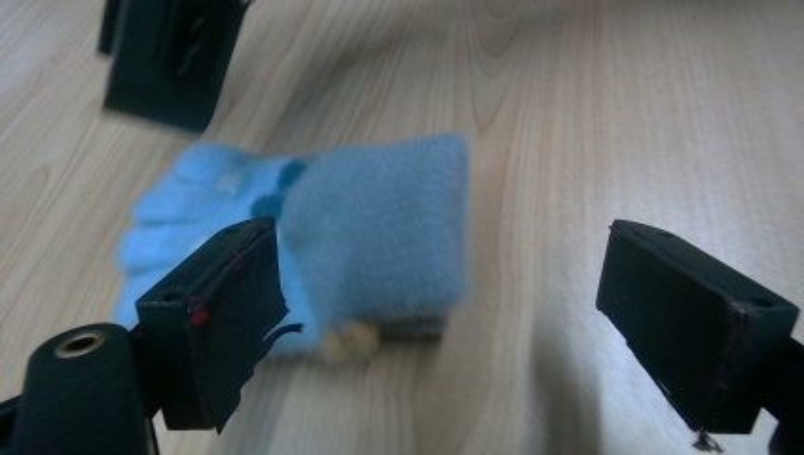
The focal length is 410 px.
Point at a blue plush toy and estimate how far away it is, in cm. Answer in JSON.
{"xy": [365, 203], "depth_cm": 12.1}
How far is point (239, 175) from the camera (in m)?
0.148
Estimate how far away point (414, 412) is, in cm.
11.8
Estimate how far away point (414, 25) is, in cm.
21.4
